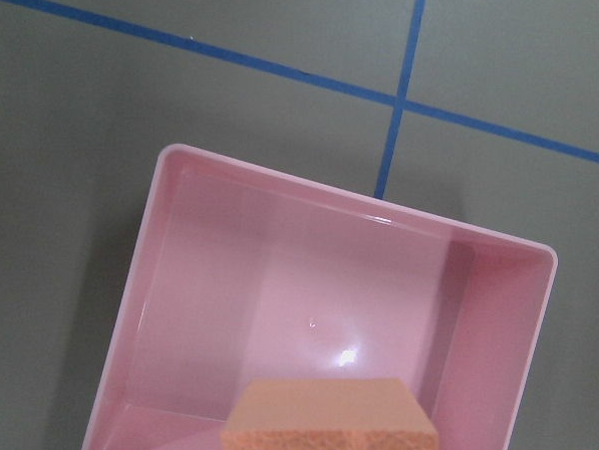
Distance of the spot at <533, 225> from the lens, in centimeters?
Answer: 49.5 centimeters
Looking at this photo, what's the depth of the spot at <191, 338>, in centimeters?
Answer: 43.0 centimeters
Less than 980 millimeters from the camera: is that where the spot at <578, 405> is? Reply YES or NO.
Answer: YES
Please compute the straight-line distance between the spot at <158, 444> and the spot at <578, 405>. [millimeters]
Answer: 451 millimeters
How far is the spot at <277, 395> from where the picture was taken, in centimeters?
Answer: 14.6 centimeters
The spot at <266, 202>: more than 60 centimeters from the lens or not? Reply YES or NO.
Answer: NO
